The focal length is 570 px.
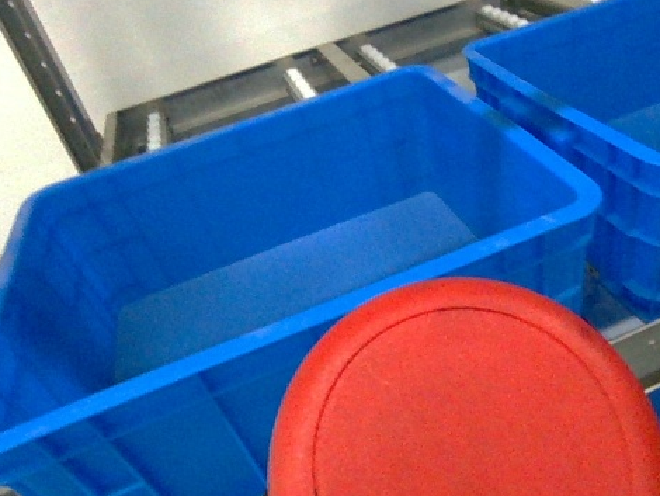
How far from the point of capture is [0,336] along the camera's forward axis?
0.413 metres

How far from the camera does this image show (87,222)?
58.7 centimetres

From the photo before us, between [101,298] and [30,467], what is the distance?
292 mm

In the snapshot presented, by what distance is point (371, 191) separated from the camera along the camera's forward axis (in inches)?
25.70

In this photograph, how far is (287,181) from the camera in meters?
0.622

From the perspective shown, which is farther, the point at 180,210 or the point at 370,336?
the point at 180,210

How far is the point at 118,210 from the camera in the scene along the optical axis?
590 millimetres

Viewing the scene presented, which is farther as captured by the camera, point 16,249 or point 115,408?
point 16,249

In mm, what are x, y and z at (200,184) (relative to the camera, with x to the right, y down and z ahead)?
(-132, -65, 599)

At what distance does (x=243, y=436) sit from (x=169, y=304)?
0.973ft

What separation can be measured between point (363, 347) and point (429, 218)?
1.883ft

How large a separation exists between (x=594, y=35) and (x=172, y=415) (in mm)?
601

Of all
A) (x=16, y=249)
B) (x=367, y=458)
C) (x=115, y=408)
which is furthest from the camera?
(x=16, y=249)

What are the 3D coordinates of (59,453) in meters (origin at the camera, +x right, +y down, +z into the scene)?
(-0.152, 0.116, 0.333)

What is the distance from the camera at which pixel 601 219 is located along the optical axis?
44.9cm

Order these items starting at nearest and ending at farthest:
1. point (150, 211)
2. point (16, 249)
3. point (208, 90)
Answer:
point (16, 249) < point (150, 211) < point (208, 90)

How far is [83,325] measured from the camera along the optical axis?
550 mm

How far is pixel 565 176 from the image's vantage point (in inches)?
14.89

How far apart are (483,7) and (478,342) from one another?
130.2 cm

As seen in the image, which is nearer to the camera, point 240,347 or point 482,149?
point 240,347

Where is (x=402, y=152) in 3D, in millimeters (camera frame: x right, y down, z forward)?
(83, -108, 636)

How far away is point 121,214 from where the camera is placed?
1.945 feet

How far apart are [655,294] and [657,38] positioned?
1.289 ft
